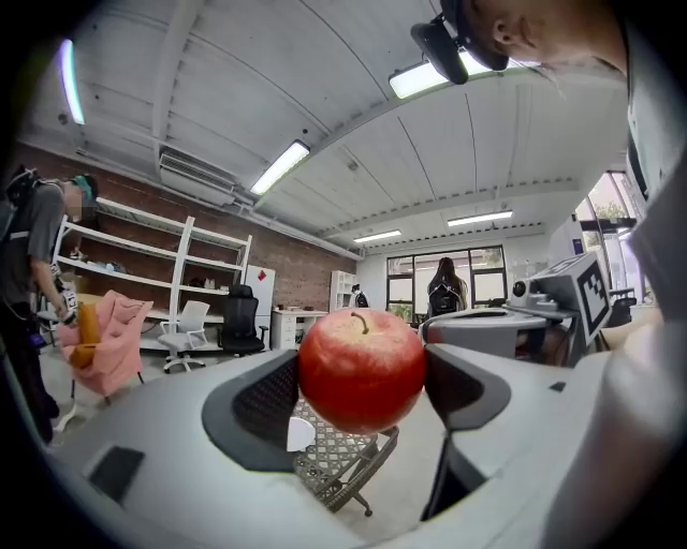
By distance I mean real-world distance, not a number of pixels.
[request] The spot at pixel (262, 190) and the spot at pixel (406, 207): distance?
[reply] About 2216mm
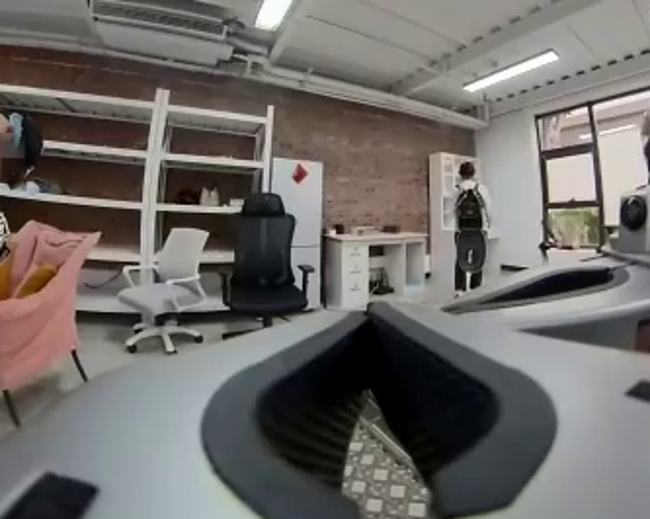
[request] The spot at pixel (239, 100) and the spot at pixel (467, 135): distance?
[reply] About 3484mm
